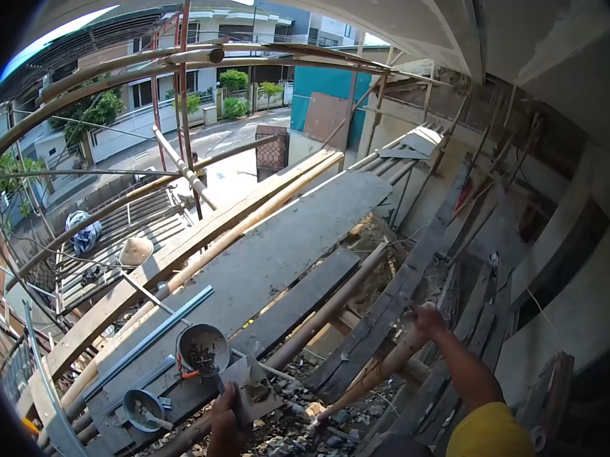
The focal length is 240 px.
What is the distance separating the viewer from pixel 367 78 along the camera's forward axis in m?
3.997

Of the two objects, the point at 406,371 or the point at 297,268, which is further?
the point at 297,268

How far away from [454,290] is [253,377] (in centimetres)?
378.5

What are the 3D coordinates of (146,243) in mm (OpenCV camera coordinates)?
(-1443, 131, 1762)

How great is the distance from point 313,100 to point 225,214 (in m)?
5.030

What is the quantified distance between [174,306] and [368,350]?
76.8 centimetres

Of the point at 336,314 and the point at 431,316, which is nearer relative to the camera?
the point at 431,316

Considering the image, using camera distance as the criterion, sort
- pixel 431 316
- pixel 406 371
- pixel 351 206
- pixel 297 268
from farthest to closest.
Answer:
pixel 351 206, pixel 297 268, pixel 406 371, pixel 431 316

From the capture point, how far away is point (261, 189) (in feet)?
4.507

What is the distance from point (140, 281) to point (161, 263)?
5.61 inches

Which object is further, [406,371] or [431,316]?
[406,371]

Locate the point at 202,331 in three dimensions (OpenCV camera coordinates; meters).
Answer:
(-0.395, 0.381, 0.760)

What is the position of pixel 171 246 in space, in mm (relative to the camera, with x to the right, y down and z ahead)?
(-679, 87, 1046)

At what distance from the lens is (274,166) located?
21.376ft

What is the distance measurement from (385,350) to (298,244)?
2.024ft

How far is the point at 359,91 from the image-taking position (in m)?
4.364

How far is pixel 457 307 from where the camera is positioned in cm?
279.4

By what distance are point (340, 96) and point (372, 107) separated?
1013 millimetres

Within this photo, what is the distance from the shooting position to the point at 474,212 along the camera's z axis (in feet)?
10.895

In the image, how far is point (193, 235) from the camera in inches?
43.00

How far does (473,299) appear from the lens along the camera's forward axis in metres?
0.879

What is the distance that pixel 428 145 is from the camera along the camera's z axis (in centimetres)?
235.7

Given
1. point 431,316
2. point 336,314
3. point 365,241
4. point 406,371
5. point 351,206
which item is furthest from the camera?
point 365,241
